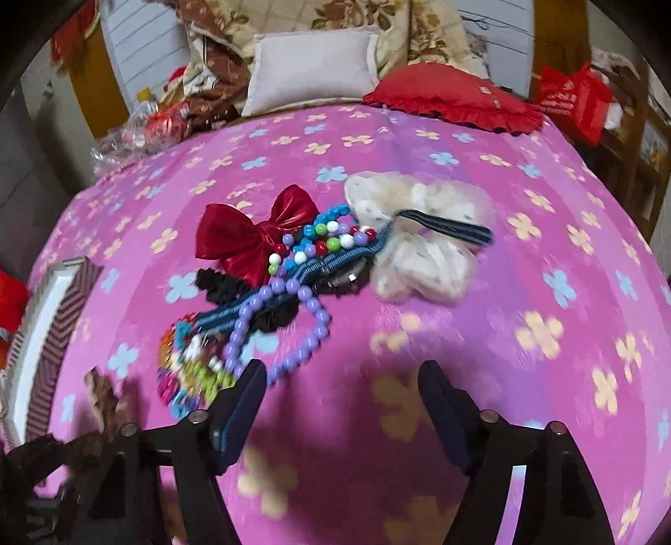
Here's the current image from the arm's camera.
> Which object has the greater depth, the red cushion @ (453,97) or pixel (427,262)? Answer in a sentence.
Of the red cushion @ (453,97) and pixel (427,262), the one with the larger depth is the red cushion @ (453,97).
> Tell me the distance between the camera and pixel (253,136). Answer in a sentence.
Pixel (253,136) appears at a camera distance of 397 mm.
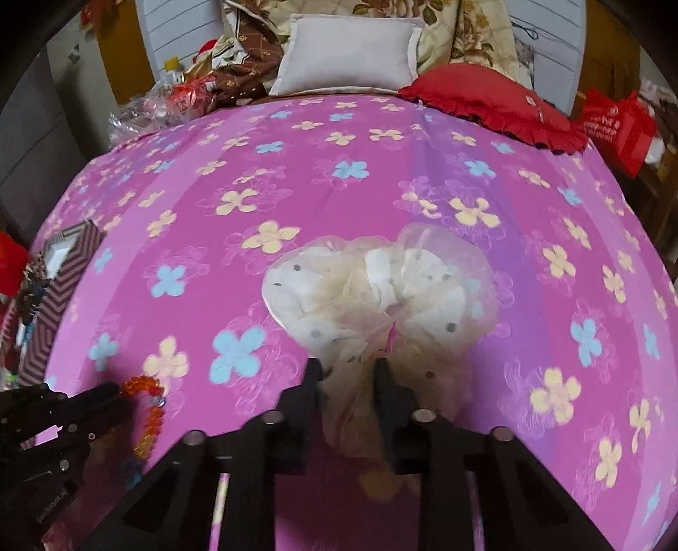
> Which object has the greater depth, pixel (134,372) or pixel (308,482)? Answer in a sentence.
Of pixel (134,372) and pixel (308,482), the one with the larger depth is pixel (134,372).
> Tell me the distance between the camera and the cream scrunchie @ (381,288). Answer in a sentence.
The cream scrunchie @ (381,288) appears at a camera distance of 122 mm.
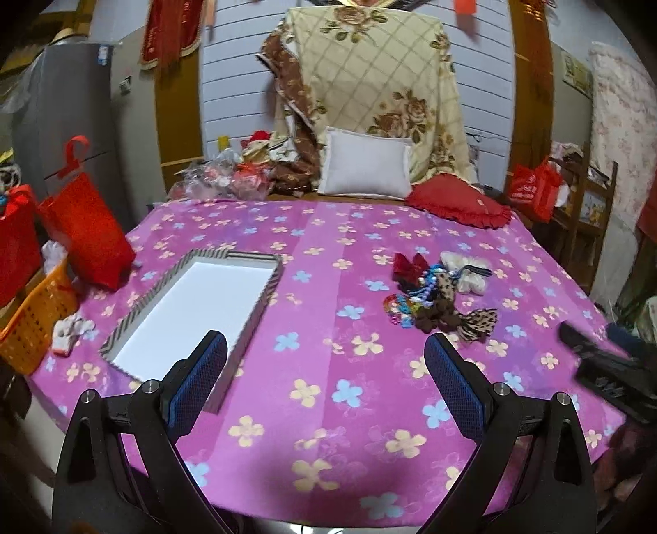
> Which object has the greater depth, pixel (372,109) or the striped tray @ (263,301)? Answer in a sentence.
Of pixel (372,109) and the striped tray @ (263,301), the one with the larger depth is pixel (372,109).
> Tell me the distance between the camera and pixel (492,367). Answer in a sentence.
Pixel (492,367) appears at a camera distance of 304 mm.
